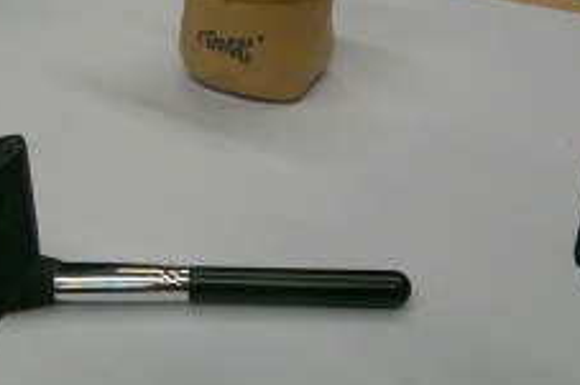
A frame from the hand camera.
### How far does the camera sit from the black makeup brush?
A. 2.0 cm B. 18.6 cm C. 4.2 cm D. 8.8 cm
B.

